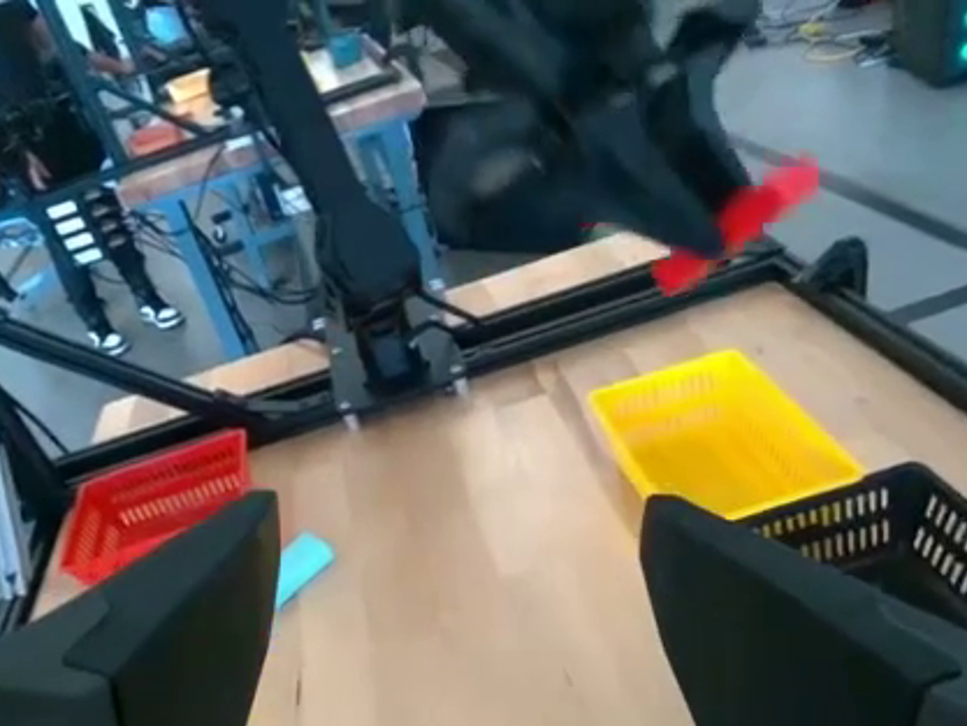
Query: If someone accidentally deleted half the image and the red half-disc block at pixel column 754, row 212 vanished, which half went, right or left?
Result: right
Query: When the gripper slides sideways to push the red half-disc block at pixel column 754, row 212, which side of the gripper trails, right or left, from the camera's view?
Result: left
